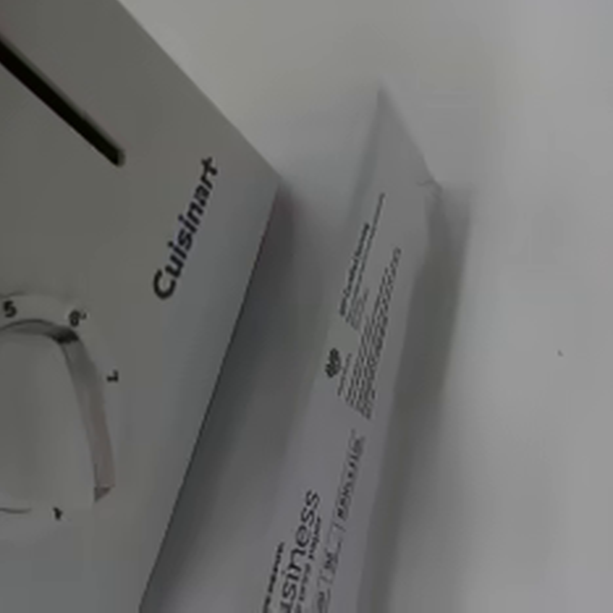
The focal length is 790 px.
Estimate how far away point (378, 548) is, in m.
0.244
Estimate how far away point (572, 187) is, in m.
0.280
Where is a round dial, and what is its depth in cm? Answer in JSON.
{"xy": [19, 409], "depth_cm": 16.3}
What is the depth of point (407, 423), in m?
0.261
